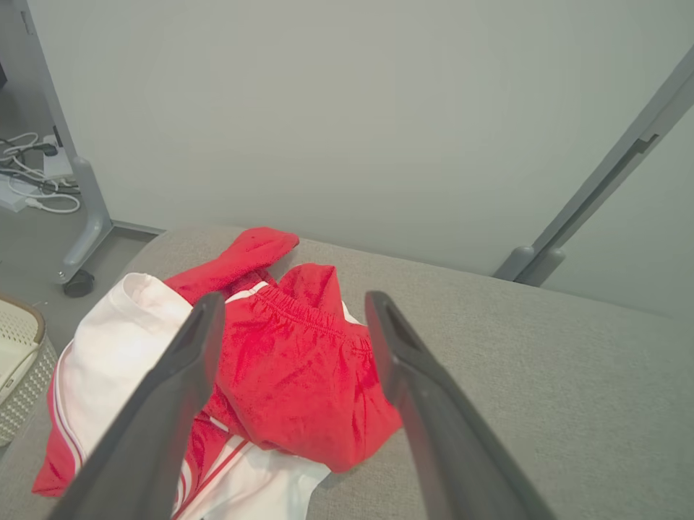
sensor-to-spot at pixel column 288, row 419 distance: 206 millimeters
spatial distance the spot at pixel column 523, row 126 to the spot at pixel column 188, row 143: 576 millimeters
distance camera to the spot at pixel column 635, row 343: 459 millimeters
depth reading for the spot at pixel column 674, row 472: 337 millimeters
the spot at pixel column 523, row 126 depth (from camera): 604 millimeters
